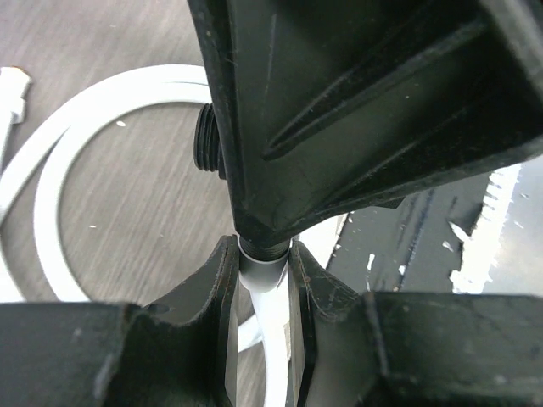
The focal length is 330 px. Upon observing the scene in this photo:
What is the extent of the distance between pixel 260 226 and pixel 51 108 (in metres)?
0.235

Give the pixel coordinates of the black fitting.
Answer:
(256, 248)

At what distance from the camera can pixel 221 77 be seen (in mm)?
60

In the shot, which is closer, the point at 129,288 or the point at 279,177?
the point at 279,177

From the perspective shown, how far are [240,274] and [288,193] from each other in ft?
0.231

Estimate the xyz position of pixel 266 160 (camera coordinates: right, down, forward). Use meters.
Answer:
(-0.001, -0.010, 0.077)

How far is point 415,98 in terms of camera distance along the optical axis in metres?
0.061

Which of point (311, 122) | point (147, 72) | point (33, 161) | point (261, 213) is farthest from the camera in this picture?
point (147, 72)

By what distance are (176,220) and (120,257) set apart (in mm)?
47

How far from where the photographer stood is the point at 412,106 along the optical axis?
0.062 m

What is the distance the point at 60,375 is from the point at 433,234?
28.5 cm

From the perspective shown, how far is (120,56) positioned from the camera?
260 mm

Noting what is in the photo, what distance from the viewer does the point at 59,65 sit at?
0.830 feet

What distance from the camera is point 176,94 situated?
0.823 feet

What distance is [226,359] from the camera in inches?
3.77

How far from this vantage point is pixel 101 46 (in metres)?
0.259

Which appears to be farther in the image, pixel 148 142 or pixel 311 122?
pixel 148 142

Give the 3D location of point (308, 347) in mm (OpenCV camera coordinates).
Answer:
(9, 35, 81)
